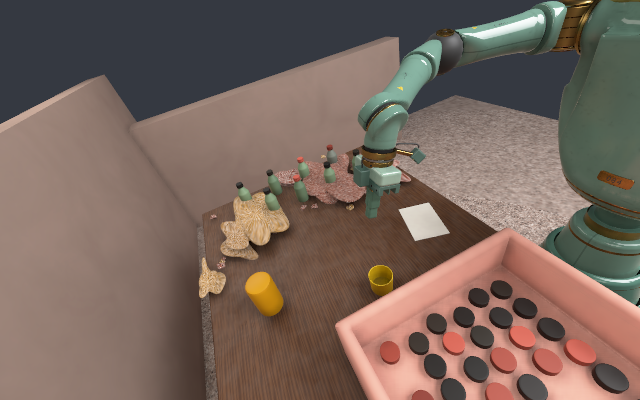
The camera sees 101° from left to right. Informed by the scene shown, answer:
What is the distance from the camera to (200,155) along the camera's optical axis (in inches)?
86.34

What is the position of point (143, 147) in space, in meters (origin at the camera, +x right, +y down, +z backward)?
(-1.341, -0.399, -1.999)

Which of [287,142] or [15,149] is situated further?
[287,142]

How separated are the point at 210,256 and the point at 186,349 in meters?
0.685

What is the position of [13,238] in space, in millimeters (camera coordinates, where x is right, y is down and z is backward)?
(-875, 110, -752)

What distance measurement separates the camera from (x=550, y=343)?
1.879 feet

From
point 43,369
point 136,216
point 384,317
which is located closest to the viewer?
point 384,317

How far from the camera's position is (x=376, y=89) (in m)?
2.526

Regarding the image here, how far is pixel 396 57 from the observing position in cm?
244.1

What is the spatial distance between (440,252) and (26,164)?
143.3 centimetres

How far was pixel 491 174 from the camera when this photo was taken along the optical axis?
2.178 metres

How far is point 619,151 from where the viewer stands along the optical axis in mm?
565

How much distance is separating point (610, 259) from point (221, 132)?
228.0cm

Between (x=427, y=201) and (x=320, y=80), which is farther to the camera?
(x=320, y=80)

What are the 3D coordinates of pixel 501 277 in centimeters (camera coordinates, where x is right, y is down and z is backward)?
(48.8, 20.8, -70.8)

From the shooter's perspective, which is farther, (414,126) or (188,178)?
(414,126)

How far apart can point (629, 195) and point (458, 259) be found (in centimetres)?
37.7

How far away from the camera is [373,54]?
2.340 m

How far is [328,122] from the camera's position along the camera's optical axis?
250.2cm

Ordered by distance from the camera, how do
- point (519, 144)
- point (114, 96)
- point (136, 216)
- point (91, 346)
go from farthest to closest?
1. point (519, 144)
2. point (114, 96)
3. point (136, 216)
4. point (91, 346)

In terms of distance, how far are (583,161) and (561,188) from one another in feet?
5.509

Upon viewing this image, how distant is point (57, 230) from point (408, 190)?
130.8 centimetres

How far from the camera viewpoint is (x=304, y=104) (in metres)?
2.323
